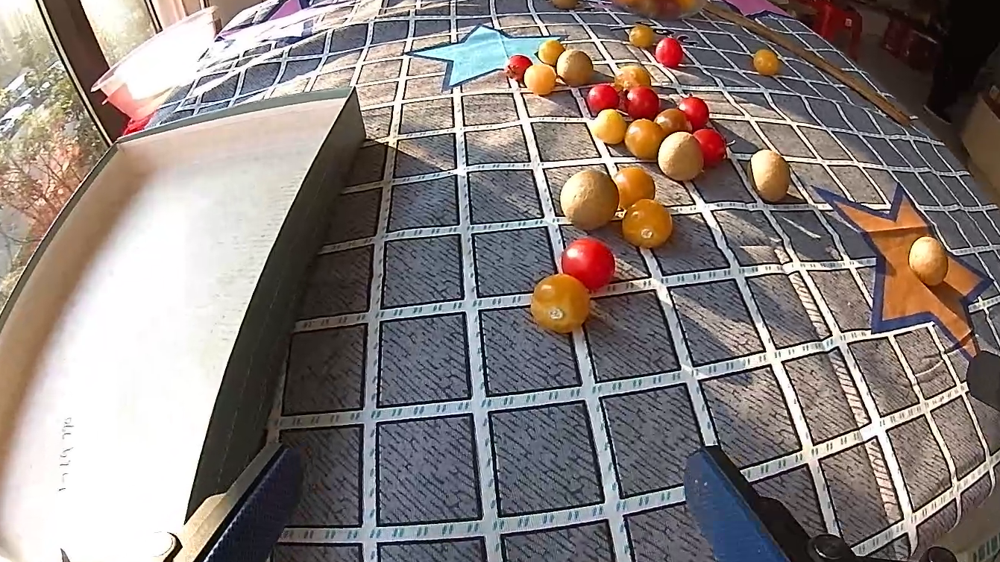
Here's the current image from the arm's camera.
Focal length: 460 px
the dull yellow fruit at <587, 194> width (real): 0.025 meters
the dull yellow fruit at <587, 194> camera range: 0.186 meters
